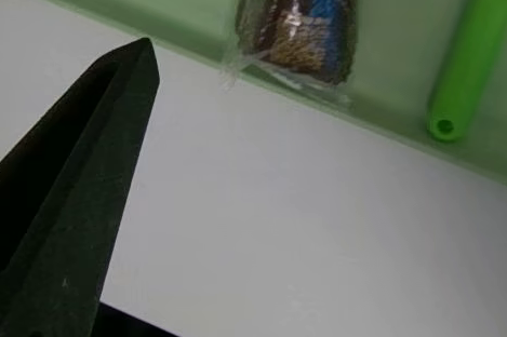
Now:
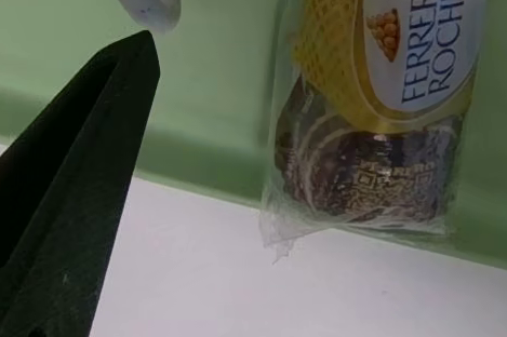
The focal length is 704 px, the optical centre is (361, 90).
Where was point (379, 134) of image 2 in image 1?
out of view
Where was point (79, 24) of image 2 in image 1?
out of view
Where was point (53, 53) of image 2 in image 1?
out of view
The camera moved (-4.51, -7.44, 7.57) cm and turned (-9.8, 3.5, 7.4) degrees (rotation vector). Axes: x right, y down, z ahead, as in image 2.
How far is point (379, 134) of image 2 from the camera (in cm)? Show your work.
In image 1: out of view, so can't triangulate
Depth ≈ 13.6 cm
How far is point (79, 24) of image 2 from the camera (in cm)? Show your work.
In image 1: out of view, so can't triangulate
Depth ≈ 17.2 cm
